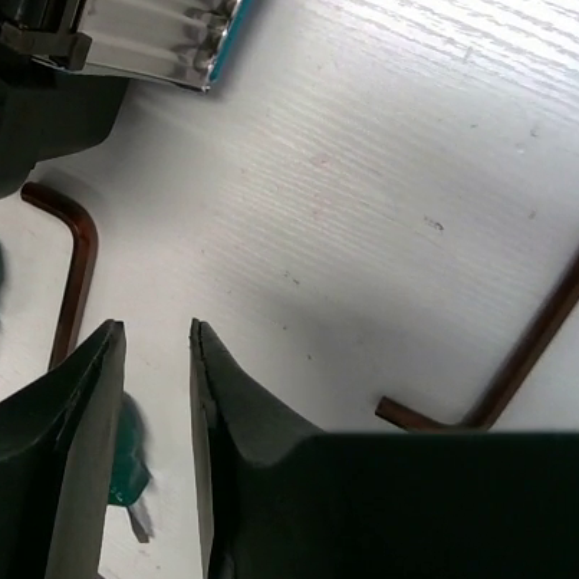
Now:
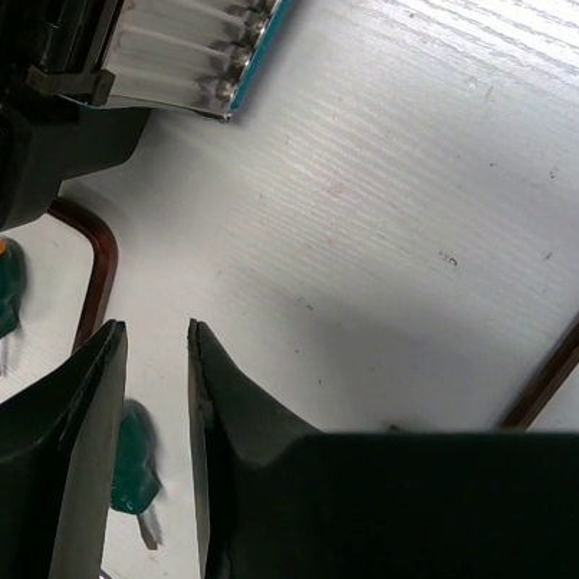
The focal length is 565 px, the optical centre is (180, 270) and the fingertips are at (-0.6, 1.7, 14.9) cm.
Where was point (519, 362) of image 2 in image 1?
[507, 324]
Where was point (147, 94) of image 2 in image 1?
[124, 63]
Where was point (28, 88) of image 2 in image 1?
[1, 47]
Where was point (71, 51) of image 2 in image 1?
[45, 8]
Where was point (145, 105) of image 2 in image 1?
[123, 75]
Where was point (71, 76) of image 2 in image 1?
[46, 35]
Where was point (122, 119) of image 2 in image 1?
[99, 91]
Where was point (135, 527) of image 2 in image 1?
[126, 520]
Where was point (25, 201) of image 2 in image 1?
[0, 173]
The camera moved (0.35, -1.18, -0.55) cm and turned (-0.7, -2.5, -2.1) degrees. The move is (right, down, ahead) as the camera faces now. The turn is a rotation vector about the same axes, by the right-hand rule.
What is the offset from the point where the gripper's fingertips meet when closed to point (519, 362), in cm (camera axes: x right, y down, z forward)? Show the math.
Match in image 1: (507, 324)
Lens distortion: small
Without the rotation = (507, 324) rotated by (0.7, 2.5, 2.1) degrees = (538, 331)
Shift in y = 331 - 362 = -31 px
Pixels from centre = 331 - 270 = 61 px
Depth = (focal length * move down - pixels from centre * move ahead) / shift = (565 * (-1.18) - 61 * (-0.55)) / (-31) = (-666.7 - (-33.55)) / (-31) = -633.15 / (-31) = 20.4 cm
Right of the camera ~ 12.4 cm
Down from the camera ~ 3.4 cm
From the fingertips = (right, down, depth) - fingertips = (12.4, 3.4, 20.4) - (-0.6, 1.7, 14.9) = (13.0, 1.7, 5.5) cm
Between the fingers? no
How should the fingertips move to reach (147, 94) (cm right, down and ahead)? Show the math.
Match in image 1: (124, 63)
Lens distortion: small
Without the rotation = (124, 63) rotated by (0.7, 2.5, 2.1) degrees = (156, 54)
Shift in y = 54 - 94 = -40 px
Pixels from centre = 54 - 270 = -216 px
Depth = (focal length * move down - pixels from centre * move ahead) / shift = (565 * (-1.18) - (-216) * (-0.55)) / (-40) = (-666.7 - 118.8) / (-40) = -785.5 / (-40) = 19.6 cm
Right of the camera = (x - centre x) * depth / focal length = (147 - 180) * 19.6 / 565 = -1.1 cm
Down from the camera = (y - centre y) * depth / focal length = (94 - 270) * 19.6 / 565 = -6.1 cm
From the fingertips = (right, down, depth) - fingertips = (-1.1, -6.1, 19.6) - (-0.6, 1.7, 14.9) = (-0.5, -7.8, 4.7) cm
Between the fingers? no
